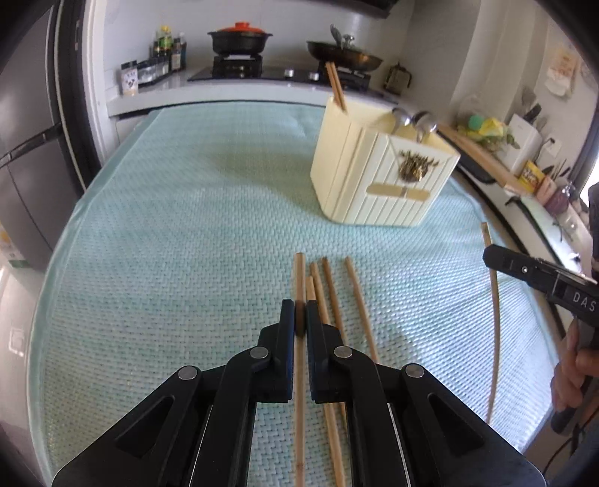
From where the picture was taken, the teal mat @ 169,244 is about 0.224 meters away.
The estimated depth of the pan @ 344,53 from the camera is 0.598 meters.
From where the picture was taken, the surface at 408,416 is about 0.051 meters away.
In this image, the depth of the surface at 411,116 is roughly 0.293 meters.
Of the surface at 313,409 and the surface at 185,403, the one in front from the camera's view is the surface at 185,403.
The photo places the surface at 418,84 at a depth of 0.825 meters.
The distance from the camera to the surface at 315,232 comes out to 0.271 meters.
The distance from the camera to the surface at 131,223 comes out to 0.232 meters.
